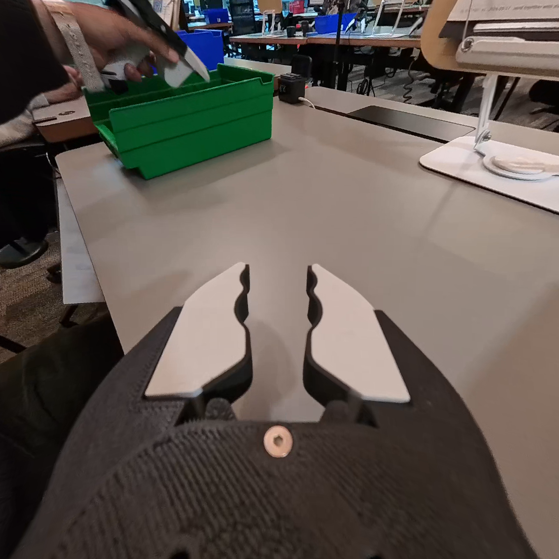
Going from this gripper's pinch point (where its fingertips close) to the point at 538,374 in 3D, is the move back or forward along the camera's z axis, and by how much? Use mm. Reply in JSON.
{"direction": "forward", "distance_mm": 22}

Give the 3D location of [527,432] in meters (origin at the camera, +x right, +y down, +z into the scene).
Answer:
(0.155, 0.096, 0.146)

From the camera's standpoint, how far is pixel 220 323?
0.086 metres

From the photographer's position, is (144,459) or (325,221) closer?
(144,459)

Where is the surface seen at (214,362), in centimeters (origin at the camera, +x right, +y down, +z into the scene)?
(-2.0, 2.5, 7.2)

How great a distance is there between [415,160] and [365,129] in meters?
0.159

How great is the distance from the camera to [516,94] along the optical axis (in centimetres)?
278.5

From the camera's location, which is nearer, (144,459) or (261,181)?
(144,459)

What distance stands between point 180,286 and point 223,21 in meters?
4.868

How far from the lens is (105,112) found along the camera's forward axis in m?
0.455

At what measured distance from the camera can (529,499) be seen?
12.7cm

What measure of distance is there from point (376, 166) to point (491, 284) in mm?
256

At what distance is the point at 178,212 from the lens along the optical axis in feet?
1.077

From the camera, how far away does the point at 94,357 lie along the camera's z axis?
0.889ft

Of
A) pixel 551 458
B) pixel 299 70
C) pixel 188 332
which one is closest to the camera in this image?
pixel 188 332

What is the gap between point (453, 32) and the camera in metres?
0.273

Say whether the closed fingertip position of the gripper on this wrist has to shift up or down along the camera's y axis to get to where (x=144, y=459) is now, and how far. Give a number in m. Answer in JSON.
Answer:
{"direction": "down", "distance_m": 0.043}

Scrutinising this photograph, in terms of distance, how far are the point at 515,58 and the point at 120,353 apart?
1.770ft

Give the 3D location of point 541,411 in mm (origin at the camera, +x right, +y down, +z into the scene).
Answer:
(171, 86, 153)

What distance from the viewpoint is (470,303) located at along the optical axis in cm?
20.9

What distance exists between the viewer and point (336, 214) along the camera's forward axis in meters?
0.306

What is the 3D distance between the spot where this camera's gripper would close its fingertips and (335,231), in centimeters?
16.4

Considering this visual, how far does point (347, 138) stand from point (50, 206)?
864 mm

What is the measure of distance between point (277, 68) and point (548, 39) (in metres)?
0.804

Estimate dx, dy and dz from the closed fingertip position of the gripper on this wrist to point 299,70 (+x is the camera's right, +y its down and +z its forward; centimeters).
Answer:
(5.5, -56.4, 49.6)

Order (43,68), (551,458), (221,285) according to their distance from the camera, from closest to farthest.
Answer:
(221,285) < (551,458) < (43,68)

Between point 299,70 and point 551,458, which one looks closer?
point 551,458
